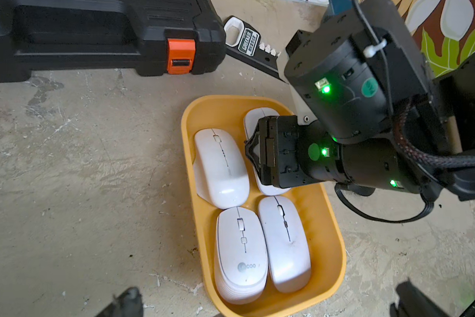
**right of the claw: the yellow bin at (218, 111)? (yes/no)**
No.

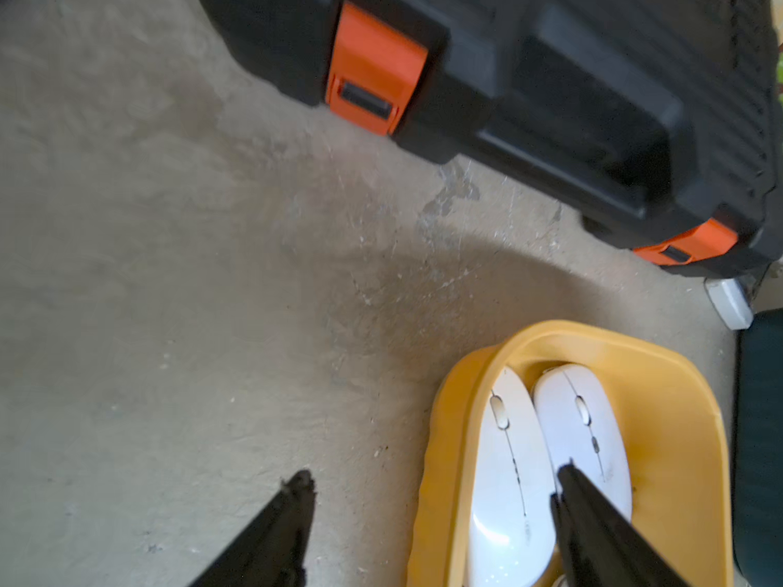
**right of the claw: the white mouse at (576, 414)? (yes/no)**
Yes.

